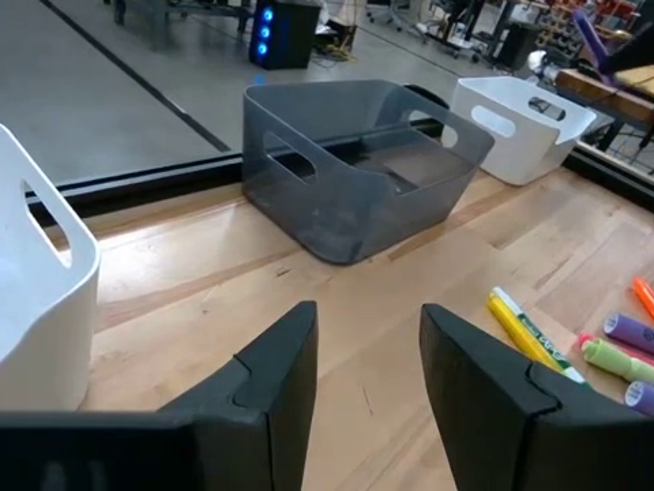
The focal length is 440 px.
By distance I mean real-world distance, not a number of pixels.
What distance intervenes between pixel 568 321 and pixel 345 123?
0.889 ft

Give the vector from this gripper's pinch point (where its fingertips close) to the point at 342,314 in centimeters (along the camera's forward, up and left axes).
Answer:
(17.9, -2.5, 0.2)

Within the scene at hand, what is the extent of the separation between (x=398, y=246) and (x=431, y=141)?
0.449 ft

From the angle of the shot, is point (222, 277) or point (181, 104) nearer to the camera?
point (222, 277)

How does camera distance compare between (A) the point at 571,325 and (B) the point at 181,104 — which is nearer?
(A) the point at 571,325

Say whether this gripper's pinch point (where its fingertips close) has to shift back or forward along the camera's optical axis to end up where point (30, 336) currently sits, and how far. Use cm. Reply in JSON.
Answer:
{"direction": "forward", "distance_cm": 3.6}

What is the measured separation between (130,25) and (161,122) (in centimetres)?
182.2

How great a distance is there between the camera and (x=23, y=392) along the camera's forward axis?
16.3cm

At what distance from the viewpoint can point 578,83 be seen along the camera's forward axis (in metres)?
1.49

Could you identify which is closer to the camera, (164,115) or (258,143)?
(258,143)

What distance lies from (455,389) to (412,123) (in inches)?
17.35

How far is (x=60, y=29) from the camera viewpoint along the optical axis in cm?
313.5

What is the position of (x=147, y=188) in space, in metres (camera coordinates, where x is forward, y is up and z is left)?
(0.332, 0.042, 0.134)

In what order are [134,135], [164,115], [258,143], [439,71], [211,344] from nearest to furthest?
1. [211,344]
2. [258,143]
3. [134,135]
4. [164,115]
5. [439,71]

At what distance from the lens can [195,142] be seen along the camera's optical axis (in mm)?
2293

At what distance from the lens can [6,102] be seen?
2.15 metres

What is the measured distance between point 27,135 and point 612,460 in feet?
7.90

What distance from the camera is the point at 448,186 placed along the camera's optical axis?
365mm

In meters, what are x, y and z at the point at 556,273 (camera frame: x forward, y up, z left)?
(0.397, -0.026, -0.210)

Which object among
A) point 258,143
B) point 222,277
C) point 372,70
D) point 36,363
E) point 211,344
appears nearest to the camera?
point 36,363

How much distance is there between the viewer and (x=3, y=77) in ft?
7.74

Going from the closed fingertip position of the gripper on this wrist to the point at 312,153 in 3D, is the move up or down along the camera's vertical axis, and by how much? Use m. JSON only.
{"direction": "up", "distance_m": 0.080}

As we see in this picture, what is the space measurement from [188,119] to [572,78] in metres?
1.90

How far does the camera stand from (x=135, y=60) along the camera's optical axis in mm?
3006

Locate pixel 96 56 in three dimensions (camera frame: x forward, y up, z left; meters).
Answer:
(2.909, 1.236, 1.511)

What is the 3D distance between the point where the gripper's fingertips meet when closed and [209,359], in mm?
154

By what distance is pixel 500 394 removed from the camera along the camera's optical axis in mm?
66
